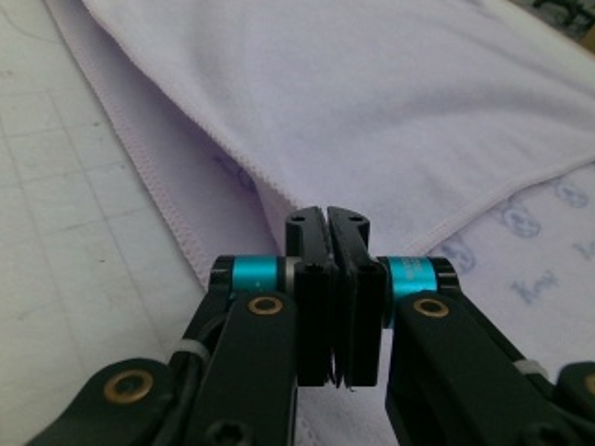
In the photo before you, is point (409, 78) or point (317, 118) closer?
point (317, 118)

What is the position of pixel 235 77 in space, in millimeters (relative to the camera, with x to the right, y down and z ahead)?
(-32, -74, 204)

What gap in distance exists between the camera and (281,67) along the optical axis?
0.728ft

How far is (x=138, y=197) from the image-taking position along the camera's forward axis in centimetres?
14.1

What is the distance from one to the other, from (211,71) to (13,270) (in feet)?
0.433

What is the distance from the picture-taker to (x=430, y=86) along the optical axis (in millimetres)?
257

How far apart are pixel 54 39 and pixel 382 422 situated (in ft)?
0.689

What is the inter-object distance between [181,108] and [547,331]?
0.578 ft

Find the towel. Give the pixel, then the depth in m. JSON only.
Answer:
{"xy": [411, 95], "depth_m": 0.243}

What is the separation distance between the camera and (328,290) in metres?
0.081

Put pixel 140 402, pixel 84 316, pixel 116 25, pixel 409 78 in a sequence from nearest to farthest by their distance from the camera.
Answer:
pixel 140 402 < pixel 84 316 < pixel 116 25 < pixel 409 78

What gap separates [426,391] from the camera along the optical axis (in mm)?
63

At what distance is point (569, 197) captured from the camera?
0.225 metres

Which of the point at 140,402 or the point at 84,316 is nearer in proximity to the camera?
the point at 140,402

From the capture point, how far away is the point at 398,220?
6.77 inches

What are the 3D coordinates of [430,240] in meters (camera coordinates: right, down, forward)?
(0.055, 0.007, 0.169)

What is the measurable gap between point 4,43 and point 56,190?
0.092 metres

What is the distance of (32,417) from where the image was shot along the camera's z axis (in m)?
0.093
